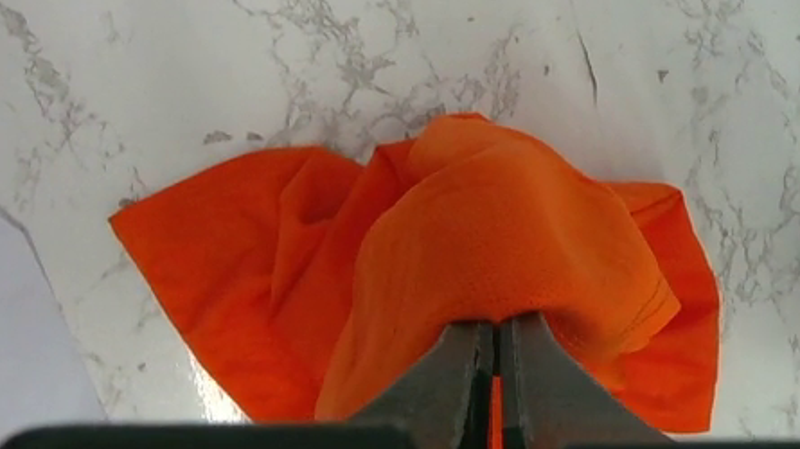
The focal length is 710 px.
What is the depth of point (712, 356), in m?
0.462
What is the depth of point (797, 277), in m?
0.511
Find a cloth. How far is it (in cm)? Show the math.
Location: (306, 270)
Endpoints: (136, 262), (713, 277)
Span in the image = sqrt((713 - 136)^2 + (277 - 262)^2) = 577 px
True span ≈ 34.9 cm
Distance from the camera = focal length * true span / span in the image = 710 * 34.9 / 577 = 42.9 cm
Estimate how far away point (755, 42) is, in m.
0.513
